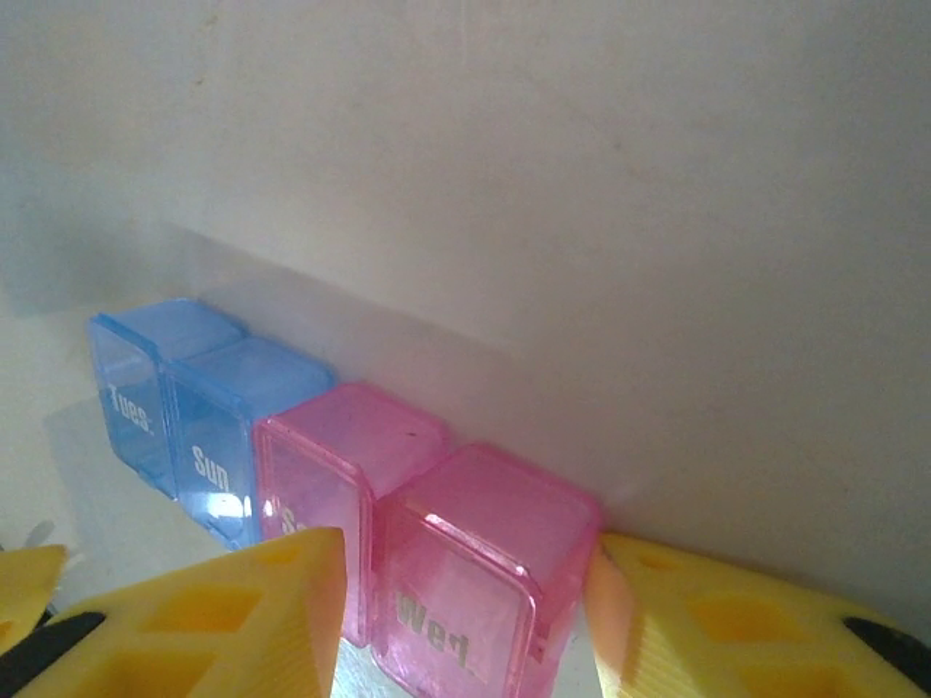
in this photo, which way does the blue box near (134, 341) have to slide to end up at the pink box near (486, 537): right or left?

right

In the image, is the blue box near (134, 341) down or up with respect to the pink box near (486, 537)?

up

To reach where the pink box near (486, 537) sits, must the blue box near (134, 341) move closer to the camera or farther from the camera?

closer

